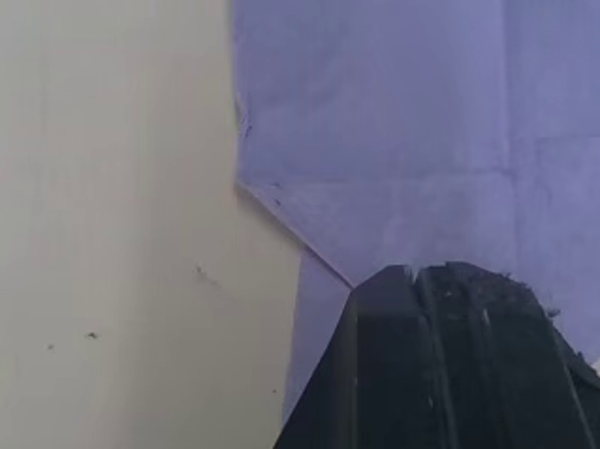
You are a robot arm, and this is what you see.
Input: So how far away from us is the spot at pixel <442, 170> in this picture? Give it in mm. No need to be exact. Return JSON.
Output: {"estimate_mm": 101}
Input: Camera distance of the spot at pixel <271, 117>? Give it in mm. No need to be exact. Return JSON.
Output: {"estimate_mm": 106}
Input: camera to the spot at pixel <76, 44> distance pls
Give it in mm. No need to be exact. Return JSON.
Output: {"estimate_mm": 116}
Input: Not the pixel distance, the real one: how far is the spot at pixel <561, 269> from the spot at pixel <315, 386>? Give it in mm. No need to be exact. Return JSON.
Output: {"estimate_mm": 42}
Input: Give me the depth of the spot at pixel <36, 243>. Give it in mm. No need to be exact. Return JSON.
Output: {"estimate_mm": 112}
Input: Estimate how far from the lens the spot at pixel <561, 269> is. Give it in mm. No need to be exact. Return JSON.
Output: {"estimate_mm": 97}
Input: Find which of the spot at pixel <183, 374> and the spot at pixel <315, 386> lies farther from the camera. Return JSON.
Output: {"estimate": "spot at pixel <183, 374>"}
